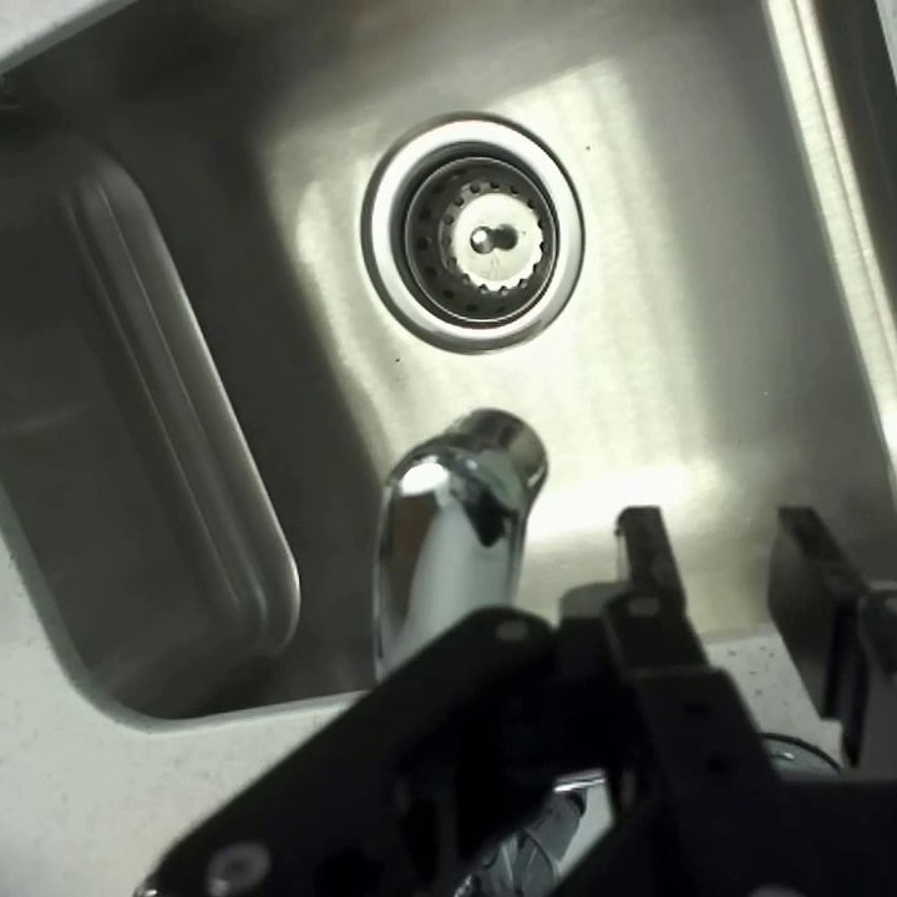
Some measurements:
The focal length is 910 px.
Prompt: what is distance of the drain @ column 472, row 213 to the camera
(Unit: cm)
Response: 47.3 centimeters

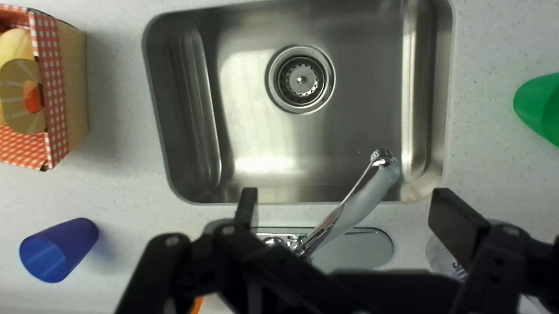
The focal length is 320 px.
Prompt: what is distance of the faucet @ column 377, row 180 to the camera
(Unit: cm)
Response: 27.5 centimeters

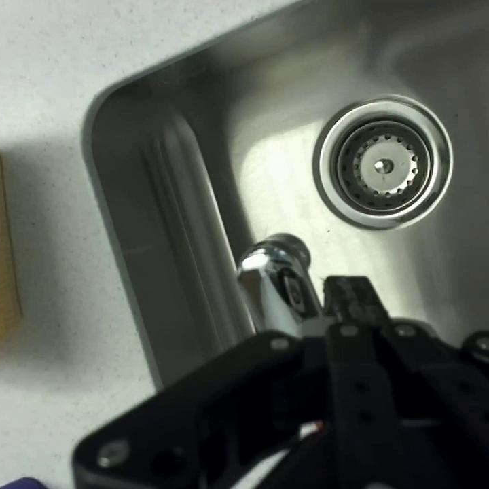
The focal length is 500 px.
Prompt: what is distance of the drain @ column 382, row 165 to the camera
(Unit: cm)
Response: 46.4 centimeters

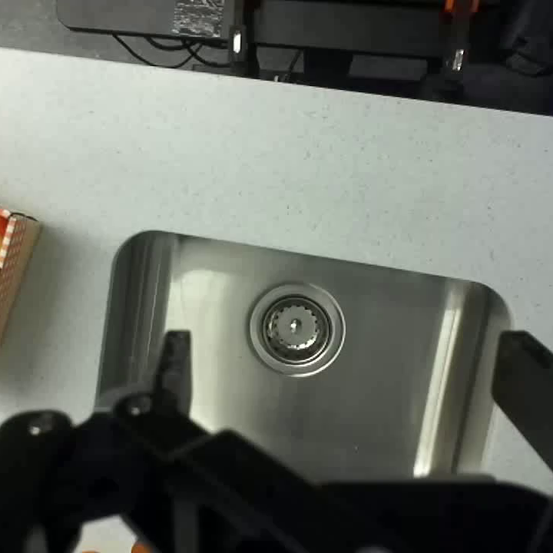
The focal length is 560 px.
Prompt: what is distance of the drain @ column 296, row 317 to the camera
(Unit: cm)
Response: 71.4 centimeters

